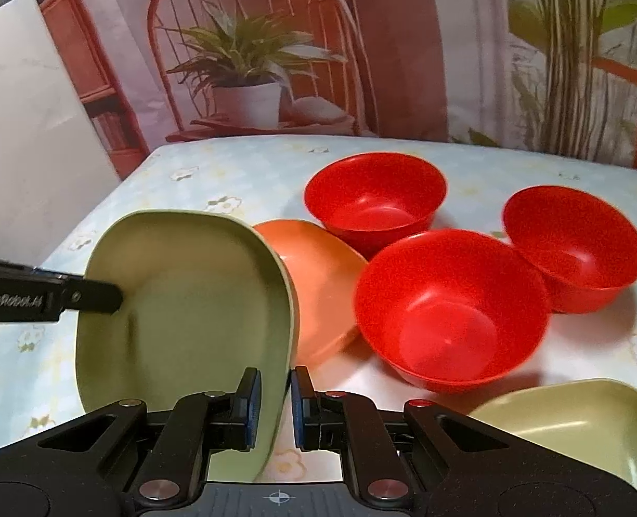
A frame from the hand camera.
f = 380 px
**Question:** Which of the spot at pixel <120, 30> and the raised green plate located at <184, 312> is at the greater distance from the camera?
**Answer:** the spot at pixel <120, 30>

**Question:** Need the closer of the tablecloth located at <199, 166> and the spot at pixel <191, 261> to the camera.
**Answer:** the spot at pixel <191, 261>

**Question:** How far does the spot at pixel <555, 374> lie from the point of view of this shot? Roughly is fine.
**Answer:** 21 centimetres

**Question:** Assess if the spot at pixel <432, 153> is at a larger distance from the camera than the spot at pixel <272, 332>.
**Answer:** yes

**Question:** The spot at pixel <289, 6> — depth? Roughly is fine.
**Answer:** 48 centimetres

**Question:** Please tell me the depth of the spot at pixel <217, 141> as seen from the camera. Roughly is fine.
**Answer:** 60 centimetres

